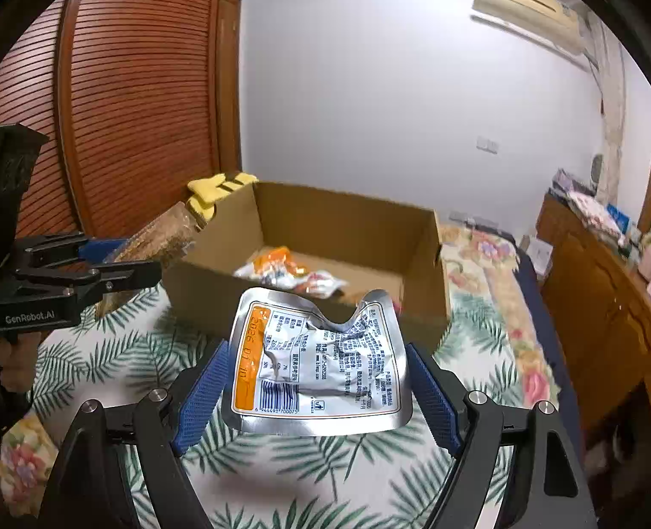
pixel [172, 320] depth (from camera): 32.2cm.
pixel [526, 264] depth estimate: 101.4cm.
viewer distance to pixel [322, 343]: 10.7cm.
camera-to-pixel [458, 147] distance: 159.3cm.
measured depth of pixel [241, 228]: 41.7cm.
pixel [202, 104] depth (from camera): 90.4cm.
